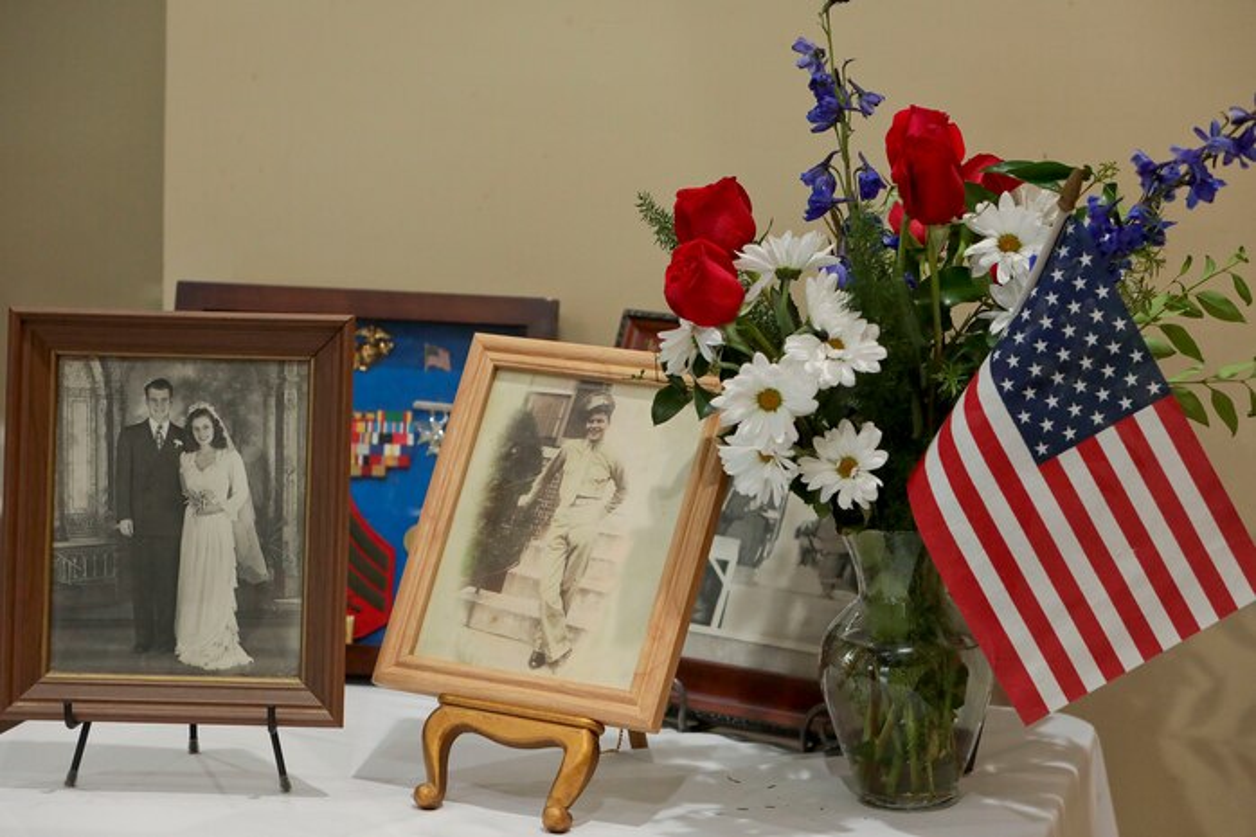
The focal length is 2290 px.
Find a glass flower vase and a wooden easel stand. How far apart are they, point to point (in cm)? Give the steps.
Glass flower vase: pixel (904, 675), depth ≈ 172.2 cm
Wooden easel stand: pixel (513, 737), depth ≈ 174.3 cm
Gap across the image ≈ 29.8 cm
Depth gap = 174.3 − 172.2 = 2.1 cm
Total distance = √(gap across the image² + depth gap²) = √(29.8² + 2.1²) = 29.9 cm
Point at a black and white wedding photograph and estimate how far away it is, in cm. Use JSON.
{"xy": [179, 515], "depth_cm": 177.7}
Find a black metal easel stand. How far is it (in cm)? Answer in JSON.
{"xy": [189, 744], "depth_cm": 186.9}
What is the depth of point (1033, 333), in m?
1.652
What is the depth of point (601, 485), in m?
1.800
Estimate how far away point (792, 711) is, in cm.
189.3
